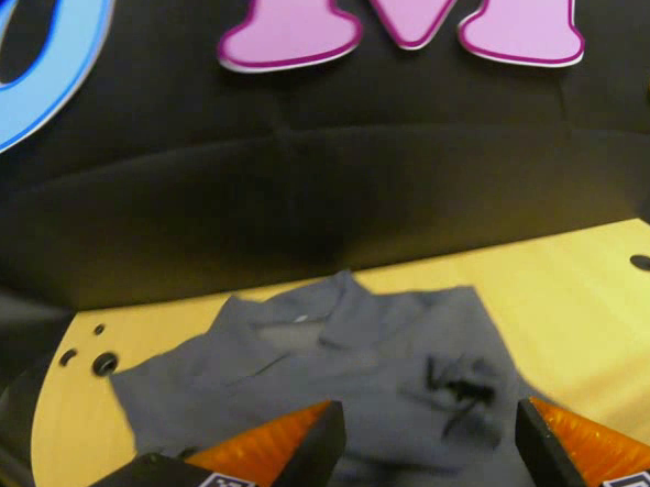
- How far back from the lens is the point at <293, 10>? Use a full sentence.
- The range from the camera to the point at <293, 10> is 9.4 inches.
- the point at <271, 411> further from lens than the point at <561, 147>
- no
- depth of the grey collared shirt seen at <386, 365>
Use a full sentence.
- Relative to the camera, the grey collared shirt seen at <386, 365> sits at a depth of 12.6 inches.
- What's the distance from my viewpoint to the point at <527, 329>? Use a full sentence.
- The camera sees the point at <527, 329> at a depth of 13.0 inches.
